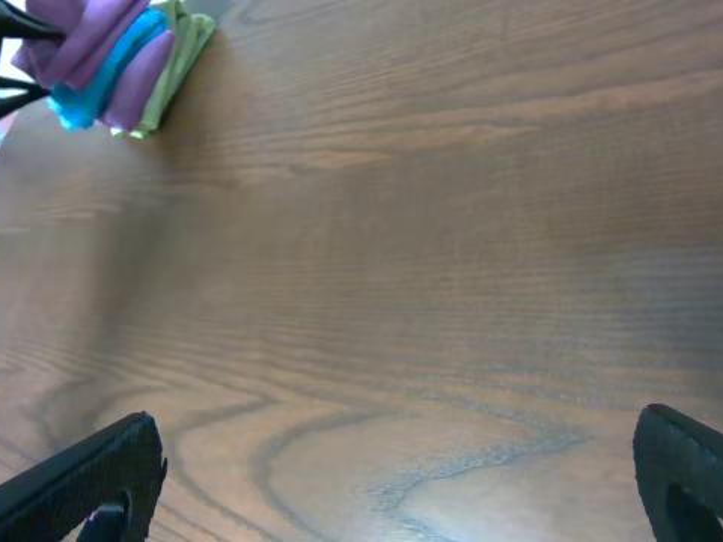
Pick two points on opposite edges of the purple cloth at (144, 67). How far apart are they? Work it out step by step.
Physical size ≈ 11.6 cm
Endpoints: (116, 127), (161, 33)
Size in the image = √((161 − 116)² + (127 − 33)²) = 104 px
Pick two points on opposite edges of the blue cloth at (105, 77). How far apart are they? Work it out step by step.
Physical size ≈ 15.4 cm
Endpoints: (61, 115), (166, 27)
Size in the image = √((166 − 61)² + (115 − 27)²) = 137 px
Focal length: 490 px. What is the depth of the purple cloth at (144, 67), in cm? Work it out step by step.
Distance from the camera = focal length × physical size / size in the image = 490 × 11.6 / 104 = 54.7 cm
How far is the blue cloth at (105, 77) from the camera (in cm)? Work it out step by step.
Distance from the camera = focal length × physical size / size in the image = 490 × 15.4 / 137 = 55.1 cm
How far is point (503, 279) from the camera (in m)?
0.27
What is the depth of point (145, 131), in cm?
57.0
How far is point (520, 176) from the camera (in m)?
0.29
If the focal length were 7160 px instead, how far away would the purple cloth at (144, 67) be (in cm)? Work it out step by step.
Distance from the camera = focal length × physical size / size in the image = 7160 × 11.6 / 104 = 798.6 cm
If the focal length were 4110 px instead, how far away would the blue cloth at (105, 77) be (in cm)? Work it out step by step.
Distance from the camera = focal length × physical size / size in the image = 4110 × 15.4 / 137 = 462.0 cm
